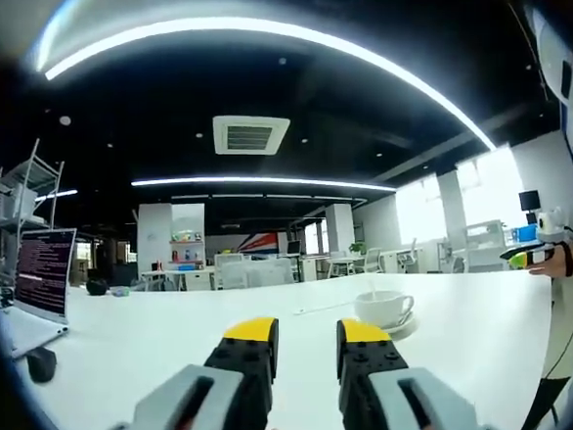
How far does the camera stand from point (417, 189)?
4.97 metres

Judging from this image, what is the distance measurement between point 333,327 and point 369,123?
3.12 metres

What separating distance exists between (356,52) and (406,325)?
2.03m

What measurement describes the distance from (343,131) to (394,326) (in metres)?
3.16

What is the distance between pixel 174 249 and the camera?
381.2cm

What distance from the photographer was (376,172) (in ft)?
15.19

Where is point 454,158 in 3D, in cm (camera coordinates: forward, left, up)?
(351.7, -386.5, 139.9)

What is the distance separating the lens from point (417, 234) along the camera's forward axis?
16.035 feet

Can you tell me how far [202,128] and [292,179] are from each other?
7.950 feet

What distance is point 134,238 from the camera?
4618 mm

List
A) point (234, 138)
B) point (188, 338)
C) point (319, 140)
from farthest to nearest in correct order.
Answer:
point (319, 140)
point (234, 138)
point (188, 338)

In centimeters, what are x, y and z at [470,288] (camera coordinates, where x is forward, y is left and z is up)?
(41.8, -56.8, -22.1)

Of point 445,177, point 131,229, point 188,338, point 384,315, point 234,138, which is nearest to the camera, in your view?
point 384,315

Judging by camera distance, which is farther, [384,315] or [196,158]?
[196,158]

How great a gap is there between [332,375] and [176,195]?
5538 millimetres

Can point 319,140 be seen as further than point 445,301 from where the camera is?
Yes

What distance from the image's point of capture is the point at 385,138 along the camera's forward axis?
3174mm

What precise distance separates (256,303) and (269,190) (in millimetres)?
4733

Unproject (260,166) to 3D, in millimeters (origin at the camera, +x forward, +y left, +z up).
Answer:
(3924, 507, 947)

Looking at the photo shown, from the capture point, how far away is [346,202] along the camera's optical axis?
634.1cm

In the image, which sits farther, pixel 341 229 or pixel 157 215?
pixel 341 229

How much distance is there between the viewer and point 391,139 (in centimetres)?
318.8

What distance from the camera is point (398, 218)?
18.118 ft
